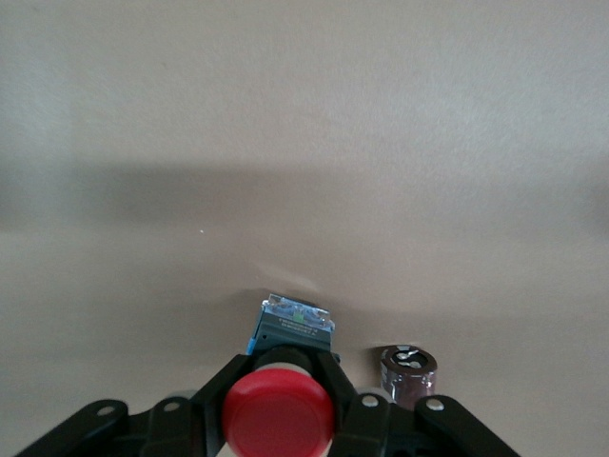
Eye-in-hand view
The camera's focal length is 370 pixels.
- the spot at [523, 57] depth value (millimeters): 181
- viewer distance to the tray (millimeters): Not in view
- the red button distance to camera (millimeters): 119
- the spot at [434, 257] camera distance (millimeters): 201
